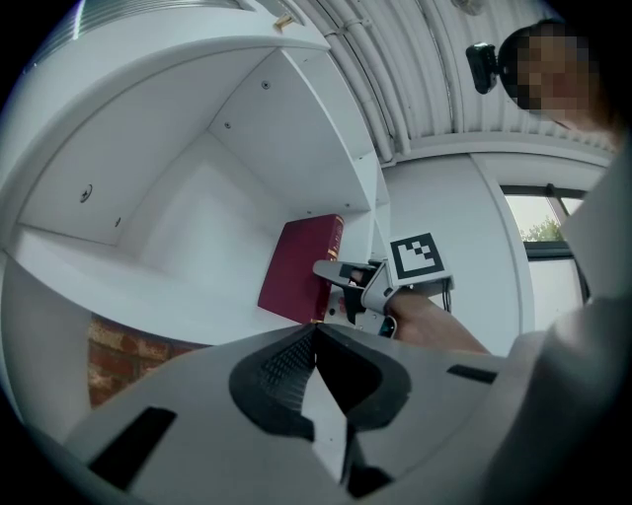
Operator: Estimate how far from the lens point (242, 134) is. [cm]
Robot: Approximately 24.8 centimetres
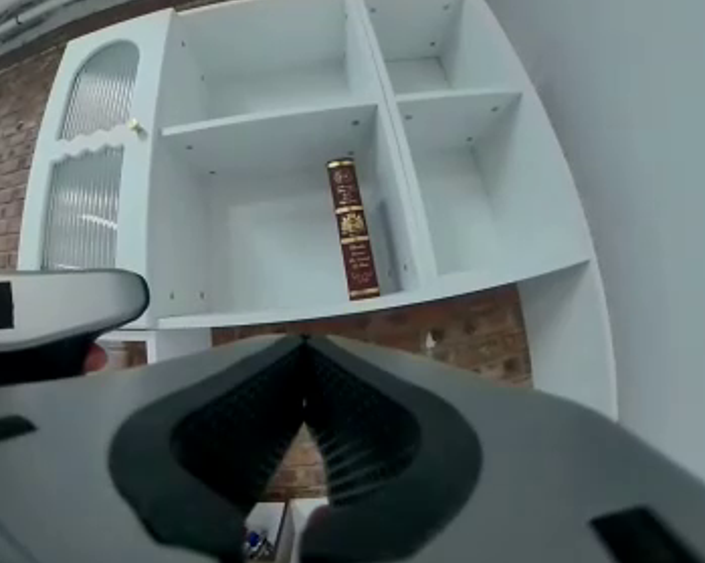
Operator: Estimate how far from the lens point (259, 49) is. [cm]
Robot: Approximately 57.3 centimetres
